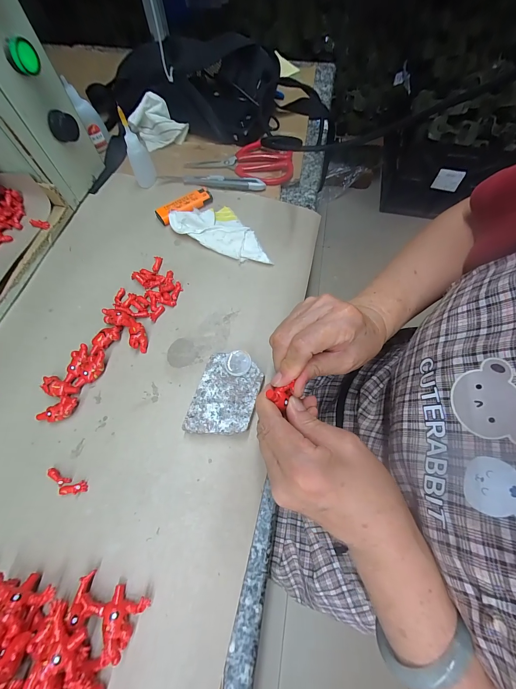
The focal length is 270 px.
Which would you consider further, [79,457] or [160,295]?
[160,295]

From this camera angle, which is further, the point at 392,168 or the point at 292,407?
the point at 392,168

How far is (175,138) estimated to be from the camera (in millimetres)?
450

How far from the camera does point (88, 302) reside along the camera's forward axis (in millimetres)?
340

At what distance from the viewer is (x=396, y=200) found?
1408 mm

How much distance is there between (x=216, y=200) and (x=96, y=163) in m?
0.20

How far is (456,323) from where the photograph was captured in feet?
0.69

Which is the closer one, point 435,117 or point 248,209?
point 248,209

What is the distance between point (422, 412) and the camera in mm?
206

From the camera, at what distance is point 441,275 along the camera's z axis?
0.972 feet

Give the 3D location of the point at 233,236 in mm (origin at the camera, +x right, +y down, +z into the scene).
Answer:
(-32, -141, 355)

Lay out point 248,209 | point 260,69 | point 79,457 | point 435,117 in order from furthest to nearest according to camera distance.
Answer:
1. point 435,117
2. point 260,69
3. point 248,209
4. point 79,457

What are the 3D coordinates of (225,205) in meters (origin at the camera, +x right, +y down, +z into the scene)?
(-0.046, -0.199, 0.390)

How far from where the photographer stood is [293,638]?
0.92 m

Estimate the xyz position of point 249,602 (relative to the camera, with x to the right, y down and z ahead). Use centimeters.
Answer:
(-0.7, 21.3, 22.6)

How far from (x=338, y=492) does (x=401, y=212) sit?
169.5 centimetres

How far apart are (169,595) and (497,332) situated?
0.32 meters

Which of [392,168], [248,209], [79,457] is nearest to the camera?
[79,457]

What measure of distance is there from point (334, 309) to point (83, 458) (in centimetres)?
26.9

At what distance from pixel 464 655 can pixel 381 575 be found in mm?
55

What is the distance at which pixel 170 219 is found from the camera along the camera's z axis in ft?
1.21

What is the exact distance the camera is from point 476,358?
18.5 cm

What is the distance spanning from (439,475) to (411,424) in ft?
0.13
